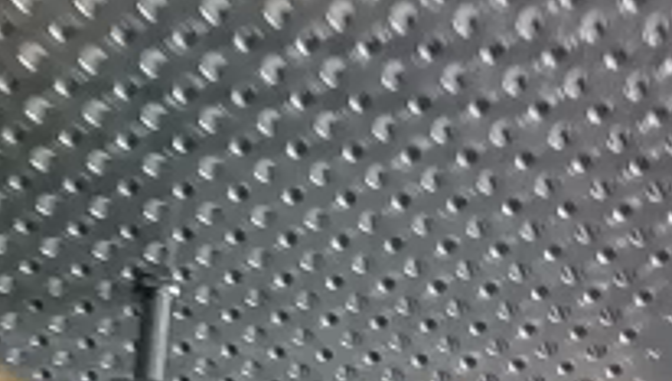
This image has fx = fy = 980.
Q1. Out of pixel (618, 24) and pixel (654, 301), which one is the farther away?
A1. Pixel (654, 301)

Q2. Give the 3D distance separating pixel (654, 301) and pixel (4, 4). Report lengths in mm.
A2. ~267 mm

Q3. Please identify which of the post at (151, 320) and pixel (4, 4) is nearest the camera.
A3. Pixel (4, 4)

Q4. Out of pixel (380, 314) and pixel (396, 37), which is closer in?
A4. Pixel (396, 37)

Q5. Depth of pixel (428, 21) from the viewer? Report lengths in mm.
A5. ~325 mm

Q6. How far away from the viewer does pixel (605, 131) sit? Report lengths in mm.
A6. ~354 mm

